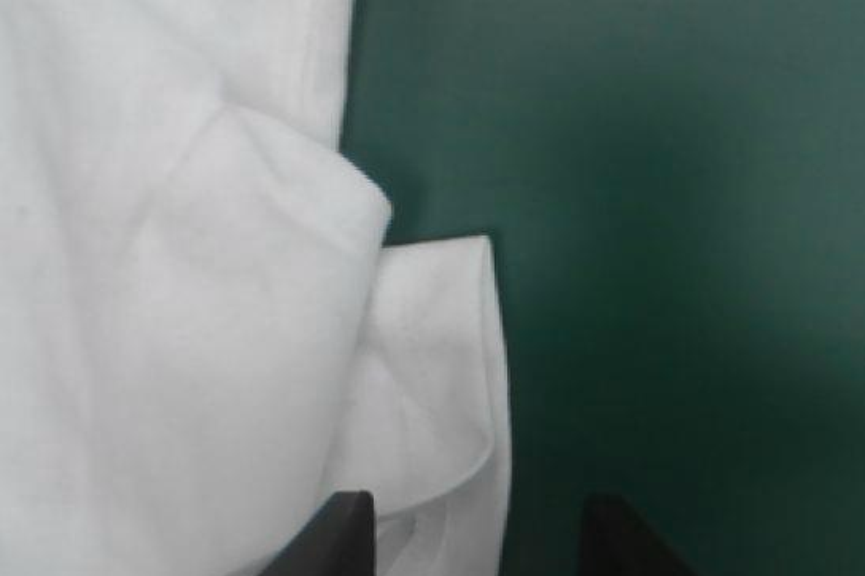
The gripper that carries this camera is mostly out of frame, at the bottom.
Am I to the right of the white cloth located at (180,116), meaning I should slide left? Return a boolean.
true

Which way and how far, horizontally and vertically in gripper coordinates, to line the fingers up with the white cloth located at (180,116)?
Shift 5 centimeters left and 6 centimeters up.

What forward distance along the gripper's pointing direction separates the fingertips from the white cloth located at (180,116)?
4 centimeters ahead.

